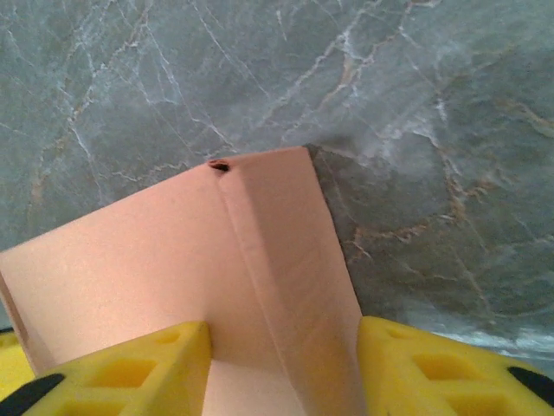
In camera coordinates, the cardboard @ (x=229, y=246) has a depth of three inches.
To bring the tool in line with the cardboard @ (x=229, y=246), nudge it left.
